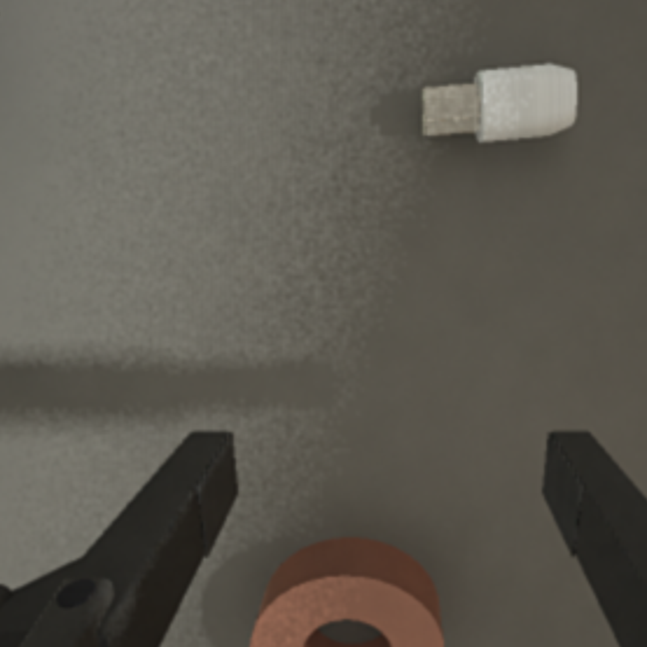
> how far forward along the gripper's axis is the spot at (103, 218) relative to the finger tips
2 in
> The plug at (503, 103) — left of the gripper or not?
no
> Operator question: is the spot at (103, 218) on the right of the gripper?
no
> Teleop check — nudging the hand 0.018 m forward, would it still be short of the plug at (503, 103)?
yes
